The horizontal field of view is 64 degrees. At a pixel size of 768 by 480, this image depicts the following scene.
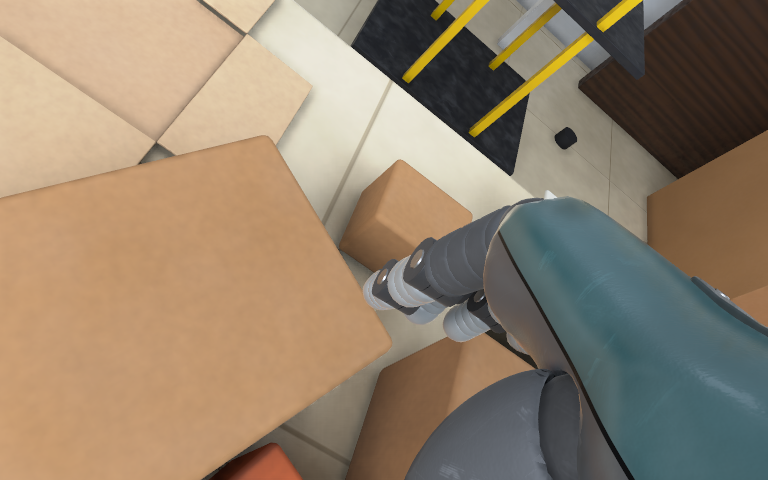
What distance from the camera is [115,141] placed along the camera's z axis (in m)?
0.347

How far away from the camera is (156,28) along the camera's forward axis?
1.327ft

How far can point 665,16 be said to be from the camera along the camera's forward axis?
7.815 feet

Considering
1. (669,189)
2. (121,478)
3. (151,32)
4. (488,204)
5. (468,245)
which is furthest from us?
(669,189)

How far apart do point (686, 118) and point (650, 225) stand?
1.795ft

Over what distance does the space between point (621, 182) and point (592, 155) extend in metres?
0.175

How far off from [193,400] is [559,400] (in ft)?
0.544

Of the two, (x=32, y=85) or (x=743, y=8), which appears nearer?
(x=32, y=85)

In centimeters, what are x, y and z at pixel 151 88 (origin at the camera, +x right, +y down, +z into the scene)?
(-14.5, -9.4, 38.1)

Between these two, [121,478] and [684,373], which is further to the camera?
[121,478]

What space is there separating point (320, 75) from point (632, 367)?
43.4 cm

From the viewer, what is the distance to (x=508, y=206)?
0.152 meters

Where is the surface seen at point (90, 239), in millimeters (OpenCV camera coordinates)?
(-110, 0, 229)

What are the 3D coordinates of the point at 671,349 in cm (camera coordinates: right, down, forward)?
(3.9, 1.5, 8.4)

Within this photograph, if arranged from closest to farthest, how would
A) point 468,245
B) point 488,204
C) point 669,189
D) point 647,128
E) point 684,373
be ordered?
1. point 684,373
2. point 468,245
3. point 488,204
4. point 669,189
5. point 647,128

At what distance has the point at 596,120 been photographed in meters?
2.630

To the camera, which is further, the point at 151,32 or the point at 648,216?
the point at 648,216

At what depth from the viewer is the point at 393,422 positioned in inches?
13.12

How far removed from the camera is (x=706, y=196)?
2.285 m

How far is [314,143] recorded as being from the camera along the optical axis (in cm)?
44.7

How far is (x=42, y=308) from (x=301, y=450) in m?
0.174

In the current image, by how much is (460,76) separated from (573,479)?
1.959 m

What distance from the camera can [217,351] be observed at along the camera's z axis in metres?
0.238
